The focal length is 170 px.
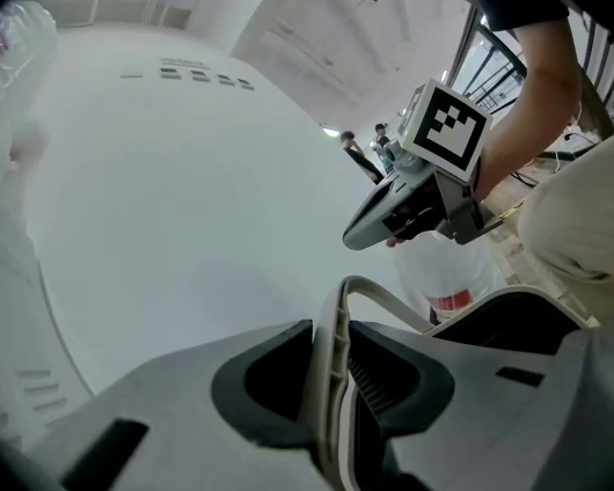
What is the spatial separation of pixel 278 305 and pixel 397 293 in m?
0.412

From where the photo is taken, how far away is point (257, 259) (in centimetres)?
29.9

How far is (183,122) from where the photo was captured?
348mm

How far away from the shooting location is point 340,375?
0.242 ft

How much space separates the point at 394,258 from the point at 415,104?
537 mm

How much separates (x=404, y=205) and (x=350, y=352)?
14.1 cm

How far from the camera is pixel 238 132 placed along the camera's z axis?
0.450 m

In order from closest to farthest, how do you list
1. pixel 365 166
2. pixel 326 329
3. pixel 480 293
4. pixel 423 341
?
pixel 423 341 → pixel 326 329 → pixel 480 293 → pixel 365 166

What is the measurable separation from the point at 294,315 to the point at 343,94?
5.523 m

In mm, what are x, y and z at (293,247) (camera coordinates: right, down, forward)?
(-28, 4, 361)

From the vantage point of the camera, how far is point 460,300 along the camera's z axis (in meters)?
0.364

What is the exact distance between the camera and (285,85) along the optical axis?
9.597 feet

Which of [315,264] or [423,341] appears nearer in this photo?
[423,341]

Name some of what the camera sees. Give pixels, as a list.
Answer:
- container (513, 323)

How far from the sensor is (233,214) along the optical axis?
31.4cm

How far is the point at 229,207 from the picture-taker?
1.037ft

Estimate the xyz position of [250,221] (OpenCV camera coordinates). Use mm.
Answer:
(-108, -45, 329)

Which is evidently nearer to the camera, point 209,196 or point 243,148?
point 209,196
